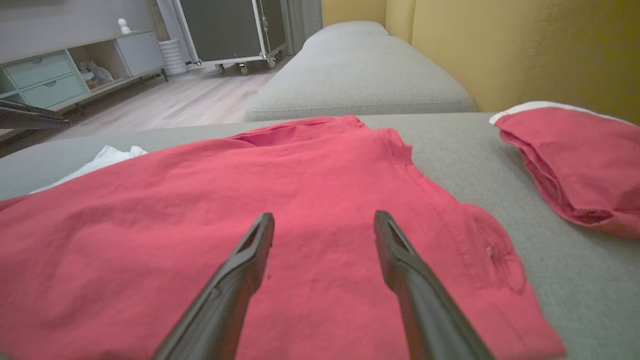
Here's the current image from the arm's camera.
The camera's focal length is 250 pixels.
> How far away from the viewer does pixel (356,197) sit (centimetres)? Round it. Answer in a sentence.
It's 19cm away.
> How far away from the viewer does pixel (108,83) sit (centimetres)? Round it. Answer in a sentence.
It's 207cm away.
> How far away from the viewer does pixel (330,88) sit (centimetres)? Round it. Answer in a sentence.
It's 58cm away.
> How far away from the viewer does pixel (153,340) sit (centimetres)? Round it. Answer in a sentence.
It's 12cm away.
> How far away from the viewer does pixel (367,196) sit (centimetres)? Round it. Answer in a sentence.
It's 19cm away.
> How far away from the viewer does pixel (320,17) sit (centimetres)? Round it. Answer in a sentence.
It's 300cm away.
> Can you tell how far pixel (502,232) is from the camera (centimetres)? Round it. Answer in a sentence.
It's roughly 15cm from the lens.
